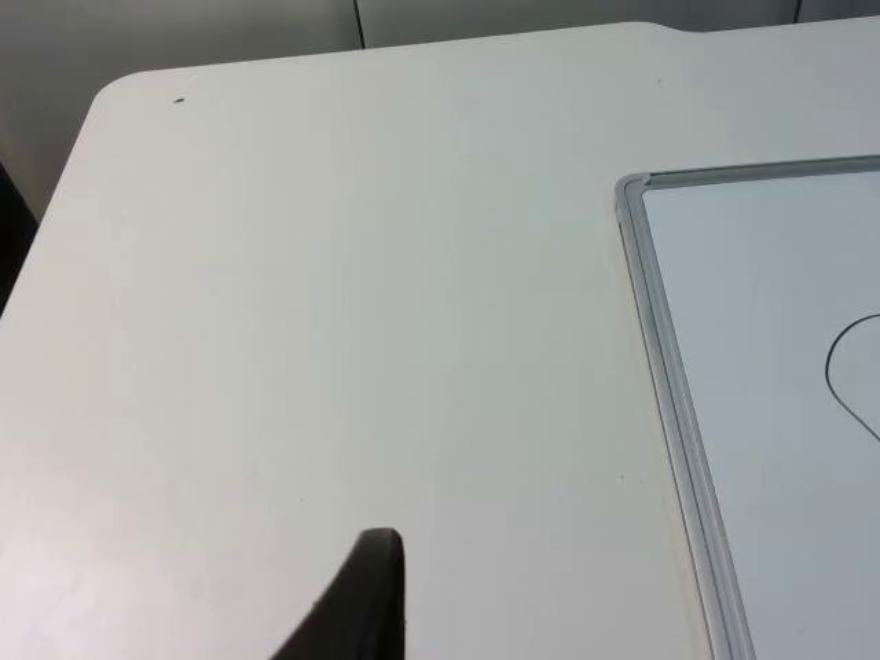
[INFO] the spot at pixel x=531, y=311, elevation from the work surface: 0 millimetres
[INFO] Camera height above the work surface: 384 millimetres
